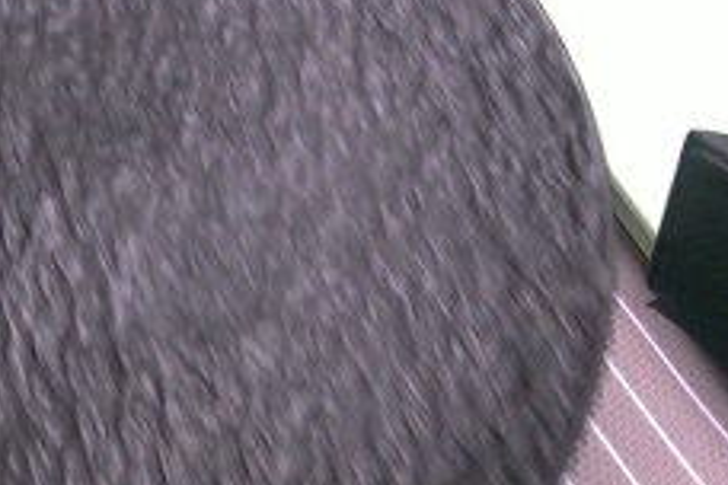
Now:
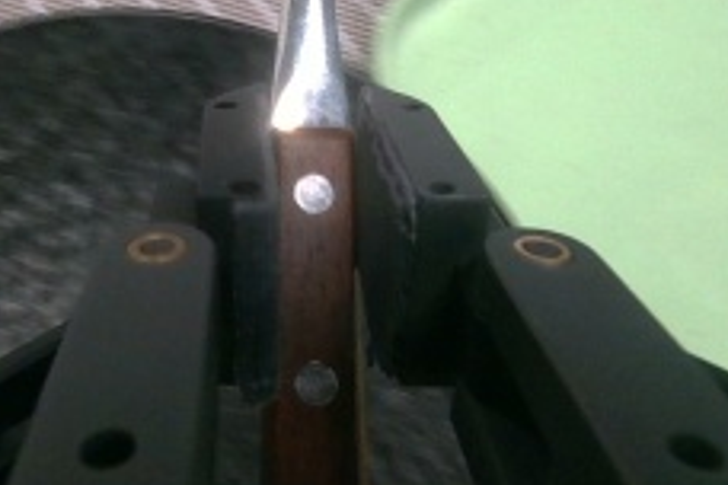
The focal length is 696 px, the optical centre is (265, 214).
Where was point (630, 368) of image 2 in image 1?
on the gripper
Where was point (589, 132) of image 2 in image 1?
out of view
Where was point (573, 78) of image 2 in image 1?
out of view
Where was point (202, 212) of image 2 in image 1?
on the gripper
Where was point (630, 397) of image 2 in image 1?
on the gripper
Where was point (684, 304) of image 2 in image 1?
out of view
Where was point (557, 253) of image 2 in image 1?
on the gripper
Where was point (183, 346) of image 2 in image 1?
on the gripper
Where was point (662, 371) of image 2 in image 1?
on the gripper
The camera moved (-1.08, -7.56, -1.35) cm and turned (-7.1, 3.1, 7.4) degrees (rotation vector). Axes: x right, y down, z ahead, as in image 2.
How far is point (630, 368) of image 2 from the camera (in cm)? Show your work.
Same point in image 1: it moves with the camera, so can't triangulate
Estimated depth ≈ 6.2 cm
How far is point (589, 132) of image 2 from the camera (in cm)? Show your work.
Same point in image 1: out of view, so can't triangulate
Estimated depth ≈ 20.2 cm
